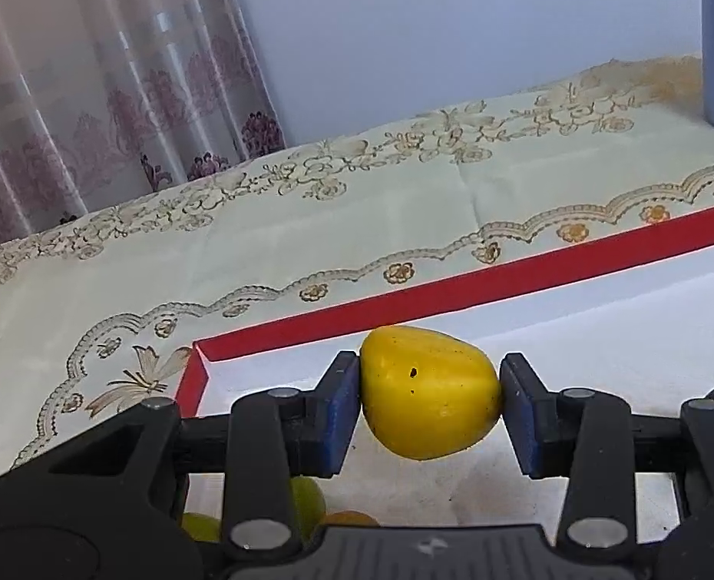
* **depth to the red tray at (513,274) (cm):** 26
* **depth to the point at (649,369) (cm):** 22
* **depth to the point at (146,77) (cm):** 106
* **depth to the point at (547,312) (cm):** 26
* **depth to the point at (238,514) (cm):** 7
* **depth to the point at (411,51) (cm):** 111
